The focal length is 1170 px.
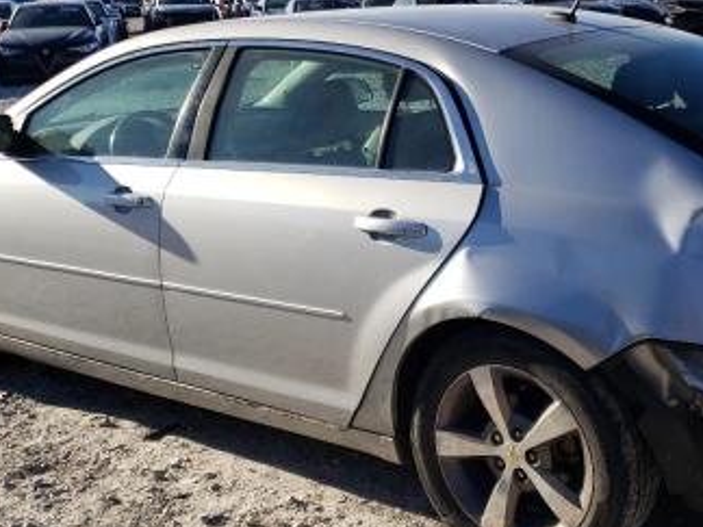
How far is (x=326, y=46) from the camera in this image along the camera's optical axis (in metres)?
3.89

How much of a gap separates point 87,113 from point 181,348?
3.58 ft

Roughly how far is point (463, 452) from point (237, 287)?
96cm

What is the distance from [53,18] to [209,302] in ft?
59.7

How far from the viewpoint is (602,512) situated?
3156 mm

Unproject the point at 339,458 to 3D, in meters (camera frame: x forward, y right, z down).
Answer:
(4.33, -0.04, 0.72)

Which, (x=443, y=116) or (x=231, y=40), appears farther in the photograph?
(x=231, y=40)

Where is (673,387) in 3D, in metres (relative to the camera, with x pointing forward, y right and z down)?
(2.95, 0.82, 0.32)

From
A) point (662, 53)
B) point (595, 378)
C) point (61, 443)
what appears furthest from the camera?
point (61, 443)

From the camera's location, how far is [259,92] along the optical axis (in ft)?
13.4

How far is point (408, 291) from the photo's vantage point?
341cm

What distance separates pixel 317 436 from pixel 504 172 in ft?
3.72

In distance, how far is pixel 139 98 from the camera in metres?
4.47

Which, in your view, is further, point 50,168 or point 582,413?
point 50,168

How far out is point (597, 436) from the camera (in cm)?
310

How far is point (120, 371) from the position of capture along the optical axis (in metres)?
4.45

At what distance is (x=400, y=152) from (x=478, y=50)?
39cm

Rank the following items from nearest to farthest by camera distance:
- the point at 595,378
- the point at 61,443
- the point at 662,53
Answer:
the point at 595,378 → the point at 662,53 → the point at 61,443

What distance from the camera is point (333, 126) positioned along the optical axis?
12.5ft

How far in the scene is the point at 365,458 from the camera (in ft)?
14.2

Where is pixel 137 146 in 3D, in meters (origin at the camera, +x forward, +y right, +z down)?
(4.37, -0.78, -0.43)

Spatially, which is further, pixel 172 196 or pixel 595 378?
pixel 172 196

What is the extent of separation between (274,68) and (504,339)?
1.38 metres
